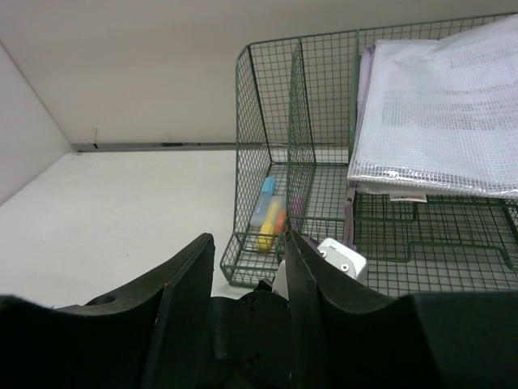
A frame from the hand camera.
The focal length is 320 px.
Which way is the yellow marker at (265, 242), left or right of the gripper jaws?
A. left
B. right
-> B
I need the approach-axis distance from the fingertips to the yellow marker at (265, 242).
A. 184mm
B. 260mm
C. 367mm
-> A
